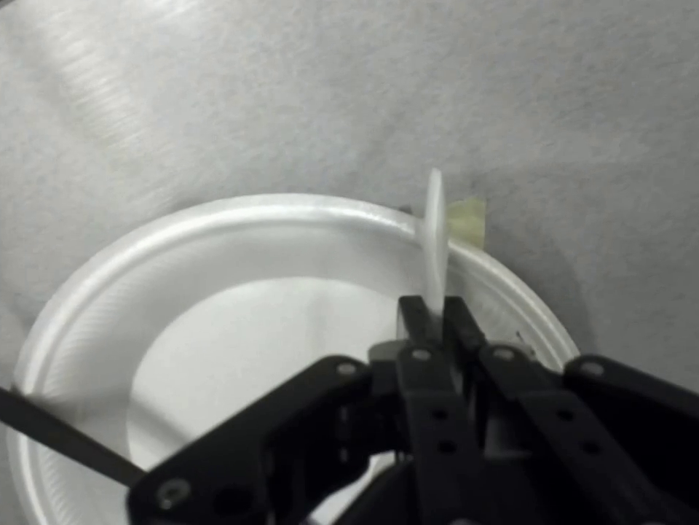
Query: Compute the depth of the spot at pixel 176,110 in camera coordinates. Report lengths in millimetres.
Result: 188
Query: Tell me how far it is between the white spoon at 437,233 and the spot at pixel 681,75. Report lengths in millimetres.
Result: 103
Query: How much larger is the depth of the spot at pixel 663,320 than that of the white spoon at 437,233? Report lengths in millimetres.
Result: 49
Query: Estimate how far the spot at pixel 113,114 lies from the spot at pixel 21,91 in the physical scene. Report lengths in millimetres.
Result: 33
